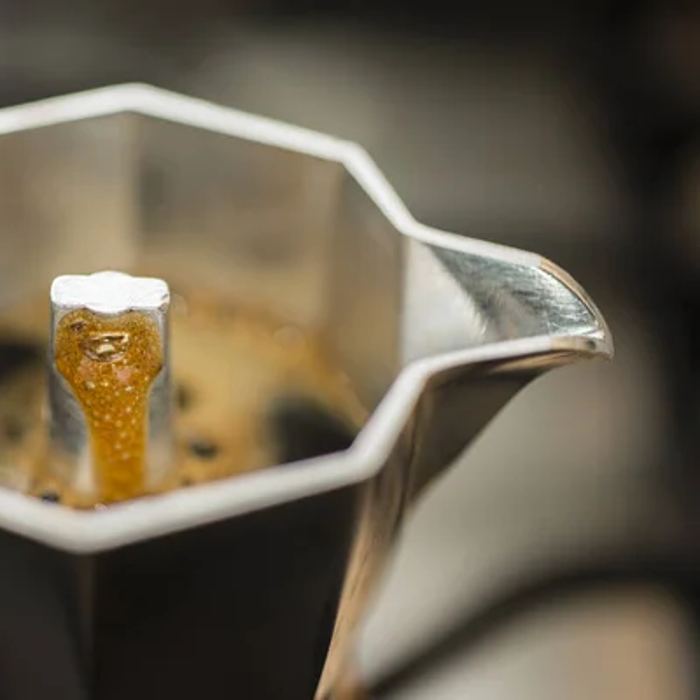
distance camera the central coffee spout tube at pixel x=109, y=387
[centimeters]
That's 26.6 centimeters.
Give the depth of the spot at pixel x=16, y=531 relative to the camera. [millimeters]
It's about 215 millimeters away.
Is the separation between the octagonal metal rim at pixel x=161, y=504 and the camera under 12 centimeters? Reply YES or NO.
NO.
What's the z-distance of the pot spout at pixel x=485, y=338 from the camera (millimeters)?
Its depth is about 245 millimeters.
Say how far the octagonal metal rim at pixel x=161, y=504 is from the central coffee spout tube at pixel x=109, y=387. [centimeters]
~5.2 centimeters
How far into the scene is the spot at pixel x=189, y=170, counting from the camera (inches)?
The camera is 11.1 inches from the spot at pixel x=189, y=170.
